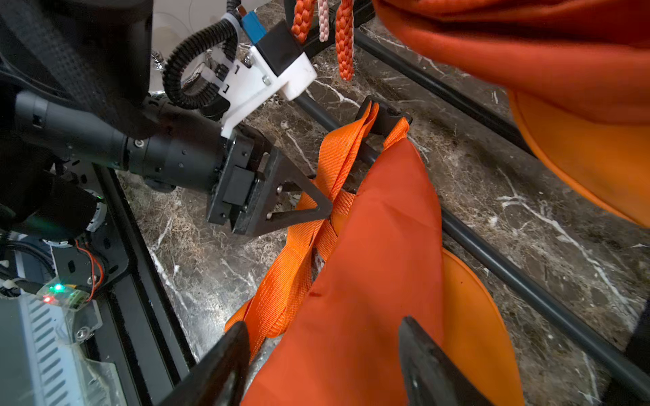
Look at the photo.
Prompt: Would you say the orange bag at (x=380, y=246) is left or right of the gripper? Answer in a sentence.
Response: The orange bag at (x=380, y=246) lies to the gripper's right.

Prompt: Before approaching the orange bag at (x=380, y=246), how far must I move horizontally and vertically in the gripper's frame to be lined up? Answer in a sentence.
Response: Aligning the claw with the orange bag at (x=380, y=246) in the gripper frame takes 0.049 m to the right and 0.037 m down.

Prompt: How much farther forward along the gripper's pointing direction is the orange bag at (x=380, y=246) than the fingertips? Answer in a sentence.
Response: The gripper's remaining advance to be level with the orange bag at (x=380, y=246) is 0.104 m.

